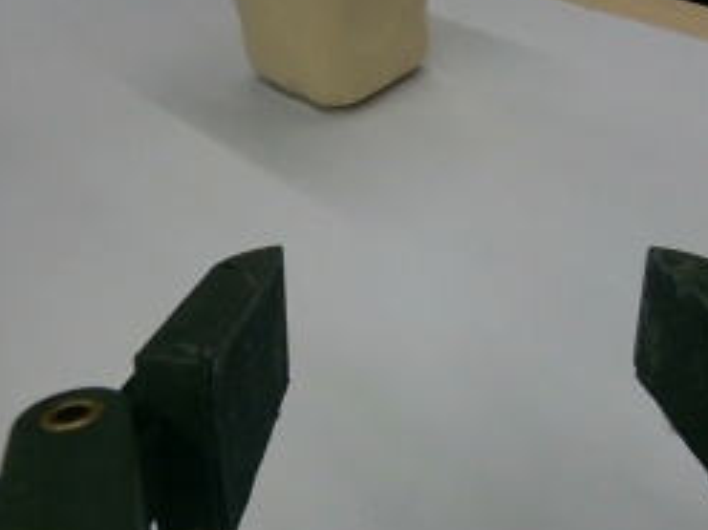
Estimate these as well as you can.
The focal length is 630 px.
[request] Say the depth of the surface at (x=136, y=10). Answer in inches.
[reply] ~17.3 inches
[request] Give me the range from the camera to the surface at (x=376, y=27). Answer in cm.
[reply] ~30.4 centimetres
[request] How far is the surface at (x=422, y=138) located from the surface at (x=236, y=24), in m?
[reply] ~0.182 metres
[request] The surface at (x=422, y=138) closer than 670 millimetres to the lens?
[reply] Yes
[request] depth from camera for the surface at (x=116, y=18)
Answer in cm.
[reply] ~43.2 centimetres
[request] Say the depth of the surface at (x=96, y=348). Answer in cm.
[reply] ~23.4 centimetres
